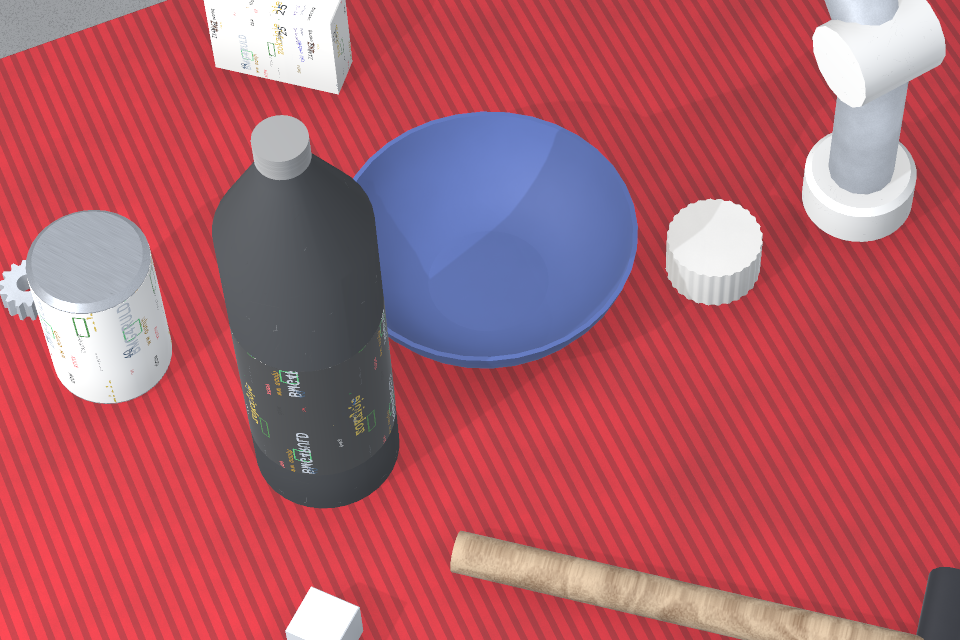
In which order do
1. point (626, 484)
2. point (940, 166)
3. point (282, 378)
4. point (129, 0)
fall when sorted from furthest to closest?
point (129, 0) → point (940, 166) → point (626, 484) → point (282, 378)

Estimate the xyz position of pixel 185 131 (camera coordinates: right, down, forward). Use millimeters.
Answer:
(-194, -124, 1794)

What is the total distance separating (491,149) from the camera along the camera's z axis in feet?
5.698

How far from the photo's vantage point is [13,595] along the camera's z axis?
1.611 meters

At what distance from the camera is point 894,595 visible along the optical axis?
159.2cm

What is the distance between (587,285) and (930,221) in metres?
0.227

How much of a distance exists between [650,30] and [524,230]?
0.186 metres

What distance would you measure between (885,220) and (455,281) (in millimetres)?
273

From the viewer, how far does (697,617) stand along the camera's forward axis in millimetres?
1566

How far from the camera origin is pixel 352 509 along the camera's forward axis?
1635 millimetres

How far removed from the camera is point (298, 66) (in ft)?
5.883

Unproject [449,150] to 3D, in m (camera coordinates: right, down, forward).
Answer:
(-0.019, -0.108, 1.734)

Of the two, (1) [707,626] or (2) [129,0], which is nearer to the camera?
(1) [707,626]

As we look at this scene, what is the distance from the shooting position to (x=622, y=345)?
169.2cm

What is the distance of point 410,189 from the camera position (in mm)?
1732

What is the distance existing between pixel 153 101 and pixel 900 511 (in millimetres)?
566
